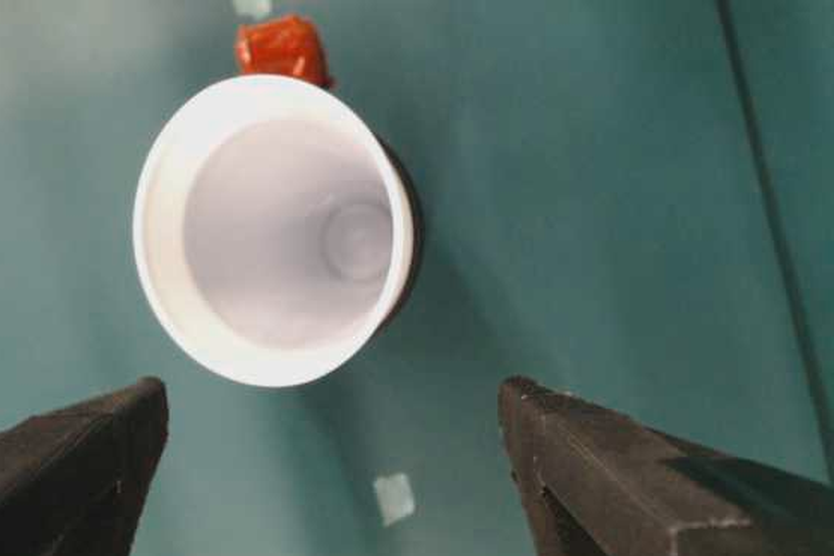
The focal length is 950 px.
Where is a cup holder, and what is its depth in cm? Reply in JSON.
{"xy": [401, 226], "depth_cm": 24.0}
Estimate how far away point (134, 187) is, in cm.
34.0
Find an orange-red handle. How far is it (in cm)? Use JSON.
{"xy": [281, 50], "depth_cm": 26.2}
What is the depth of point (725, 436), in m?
0.334
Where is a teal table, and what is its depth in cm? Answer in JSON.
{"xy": [594, 181], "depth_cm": 33.0}
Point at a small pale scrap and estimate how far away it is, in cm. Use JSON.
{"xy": [394, 498], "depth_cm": 34.3}
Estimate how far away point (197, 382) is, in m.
0.343
